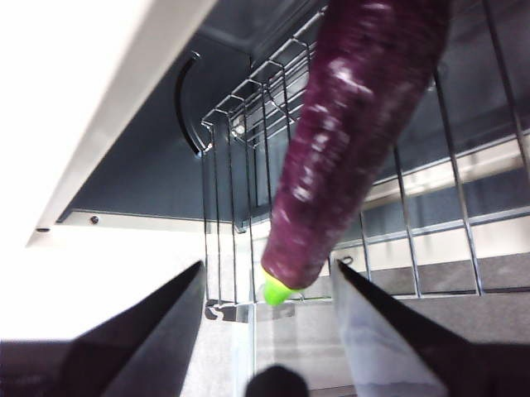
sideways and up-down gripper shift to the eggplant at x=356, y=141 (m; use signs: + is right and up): 0.031, 0.042
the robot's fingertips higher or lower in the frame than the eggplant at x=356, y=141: lower
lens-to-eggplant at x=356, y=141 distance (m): 0.136
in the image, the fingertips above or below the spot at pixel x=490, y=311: above
